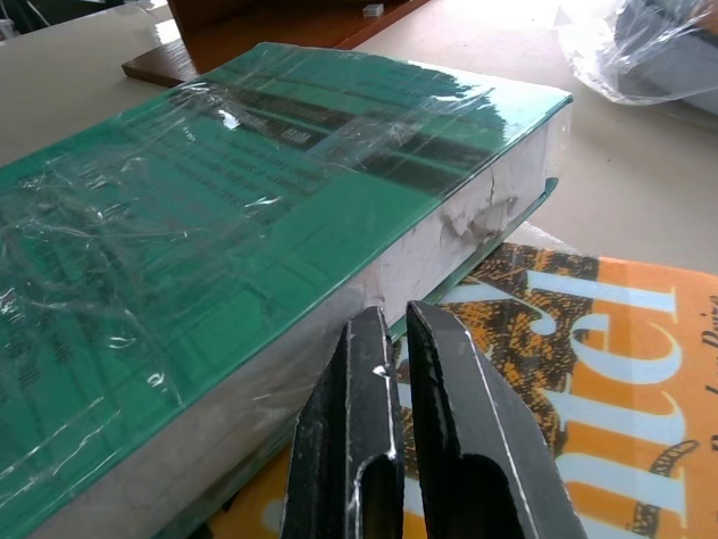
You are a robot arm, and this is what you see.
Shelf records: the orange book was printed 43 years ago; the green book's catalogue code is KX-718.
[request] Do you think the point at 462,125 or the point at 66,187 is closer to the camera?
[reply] Of the point at 462,125 and the point at 66,187, the lower depth value goes to the point at 462,125.
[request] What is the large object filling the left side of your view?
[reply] A thick green book in clear plastic
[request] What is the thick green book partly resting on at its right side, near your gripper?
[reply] An orange book
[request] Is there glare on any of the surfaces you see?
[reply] Yes, on the shiny plastic wrap
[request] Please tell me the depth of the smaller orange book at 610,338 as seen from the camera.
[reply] The estimated depth of the smaller orange book at 610,338 from the camera is 4.4 inches.
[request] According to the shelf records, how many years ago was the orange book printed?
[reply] The orange book was printed 43 years ago.
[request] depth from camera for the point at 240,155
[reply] From where the picture was taken, the point at 240,155 is about 5.7 inches away.
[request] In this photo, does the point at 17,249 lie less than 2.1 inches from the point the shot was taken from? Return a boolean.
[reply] false
